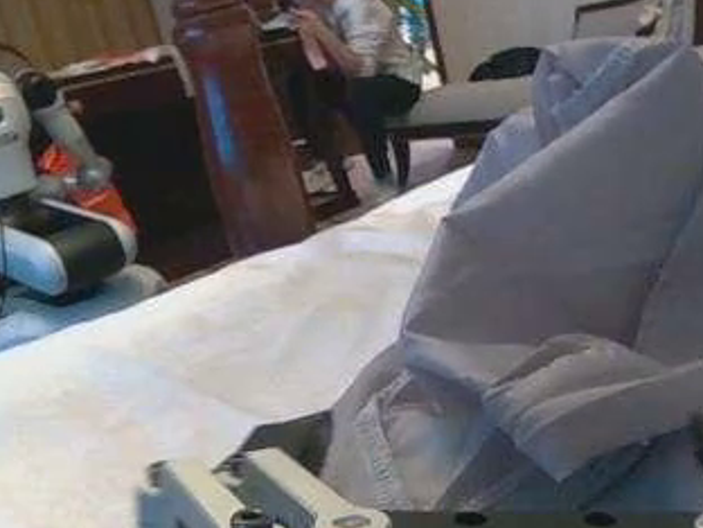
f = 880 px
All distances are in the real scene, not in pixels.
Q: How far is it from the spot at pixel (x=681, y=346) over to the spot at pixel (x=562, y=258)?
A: The distance from the spot at pixel (x=681, y=346) to the spot at pixel (x=562, y=258) is 5.2 cm.
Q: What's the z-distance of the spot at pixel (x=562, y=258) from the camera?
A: The spot at pixel (x=562, y=258) has a depth from the camera of 30.7 cm.
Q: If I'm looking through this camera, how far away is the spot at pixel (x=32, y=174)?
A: The distance between the camera and the spot at pixel (x=32, y=174) comes out to 272.4 cm.
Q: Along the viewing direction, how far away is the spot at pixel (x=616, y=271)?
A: The spot at pixel (x=616, y=271) sits 30.7 cm from the camera.
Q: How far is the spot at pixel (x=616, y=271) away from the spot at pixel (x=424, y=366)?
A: Measured point to point, the spot at pixel (x=616, y=271) and the spot at pixel (x=424, y=366) are 8.0 cm apart.
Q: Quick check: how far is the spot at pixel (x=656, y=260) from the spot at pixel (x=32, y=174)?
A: The 3D distance between the spot at pixel (x=656, y=260) and the spot at pixel (x=32, y=174) comes to 264.2 cm.
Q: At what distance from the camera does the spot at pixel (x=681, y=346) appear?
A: The z-distance from the camera to the spot at pixel (x=681, y=346) is 29.9 cm.
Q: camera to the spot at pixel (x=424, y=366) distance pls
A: The depth of the spot at pixel (x=424, y=366) is 28.6 cm.
